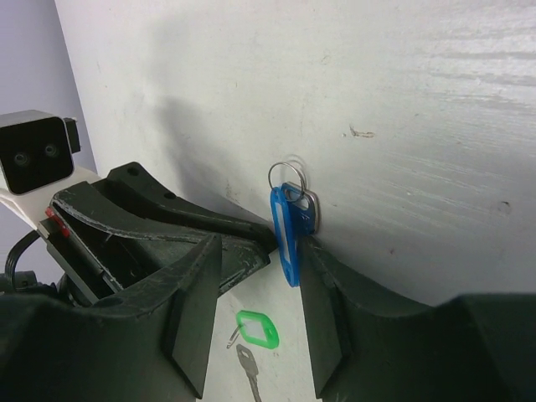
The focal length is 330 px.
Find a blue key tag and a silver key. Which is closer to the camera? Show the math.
Blue key tag: pixel (287, 243), depth ≈ 15.0 cm
Silver key: pixel (246, 358), depth ≈ 24.5 cm
Compare the depths: 15.0 < 24.5
Closer: blue key tag
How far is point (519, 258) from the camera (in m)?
0.08
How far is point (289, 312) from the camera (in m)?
0.18
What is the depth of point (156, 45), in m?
0.23
